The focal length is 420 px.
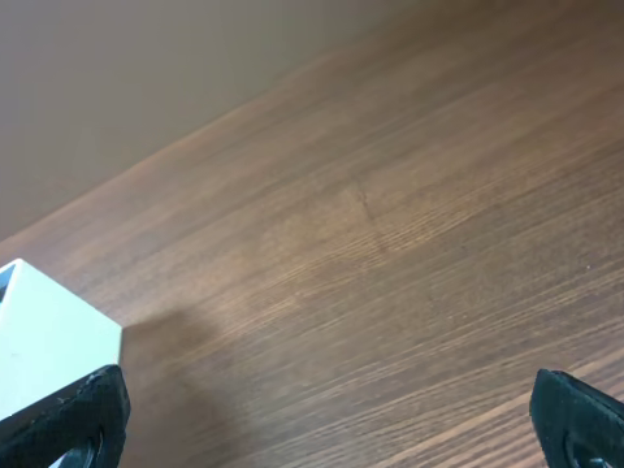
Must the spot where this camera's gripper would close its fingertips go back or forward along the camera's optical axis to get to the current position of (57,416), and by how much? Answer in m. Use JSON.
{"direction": "back", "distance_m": 0.021}

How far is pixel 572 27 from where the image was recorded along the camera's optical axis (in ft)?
1.259

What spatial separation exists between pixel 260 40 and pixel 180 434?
1.550 feet

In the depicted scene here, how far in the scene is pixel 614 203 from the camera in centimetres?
24.9

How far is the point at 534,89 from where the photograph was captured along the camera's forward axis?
1.151ft

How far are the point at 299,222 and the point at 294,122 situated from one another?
174mm

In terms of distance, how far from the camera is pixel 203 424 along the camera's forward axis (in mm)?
279

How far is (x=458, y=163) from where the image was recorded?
0.333 m

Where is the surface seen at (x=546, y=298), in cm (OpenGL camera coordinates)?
(13.3, -3.7, -23.0)

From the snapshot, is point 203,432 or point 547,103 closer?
point 203,432

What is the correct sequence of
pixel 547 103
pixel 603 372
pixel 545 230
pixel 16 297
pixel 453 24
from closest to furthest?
pixel 603 372
pixel 545 230
pixel 16 297
pixel 547 103
pixel 453 24

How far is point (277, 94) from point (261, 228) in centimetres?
25.8

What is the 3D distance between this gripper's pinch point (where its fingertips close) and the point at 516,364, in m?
0.161

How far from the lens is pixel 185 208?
476 millimetres

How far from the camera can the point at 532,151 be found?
12.03 inches

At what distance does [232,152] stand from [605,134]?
384 mm

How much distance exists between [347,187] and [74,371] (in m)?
0.251

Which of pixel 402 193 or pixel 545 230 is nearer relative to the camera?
pixel 545 230

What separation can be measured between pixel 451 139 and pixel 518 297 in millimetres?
166

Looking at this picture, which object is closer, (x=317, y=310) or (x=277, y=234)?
(x=317, y=310)

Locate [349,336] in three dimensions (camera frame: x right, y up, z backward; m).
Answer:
(0.024, -0.066, -0.273)

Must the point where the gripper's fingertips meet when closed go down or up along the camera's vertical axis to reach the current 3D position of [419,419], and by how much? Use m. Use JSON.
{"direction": "down", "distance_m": 0.064}

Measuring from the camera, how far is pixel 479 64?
1.349 ft

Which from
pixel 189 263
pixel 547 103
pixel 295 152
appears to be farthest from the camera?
pixel 295 152

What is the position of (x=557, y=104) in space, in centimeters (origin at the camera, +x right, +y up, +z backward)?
(19.9, 10.5, -32.7)

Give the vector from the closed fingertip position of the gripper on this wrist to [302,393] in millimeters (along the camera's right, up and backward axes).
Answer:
(-12, -64, -167)

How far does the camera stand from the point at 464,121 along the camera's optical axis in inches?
14.30
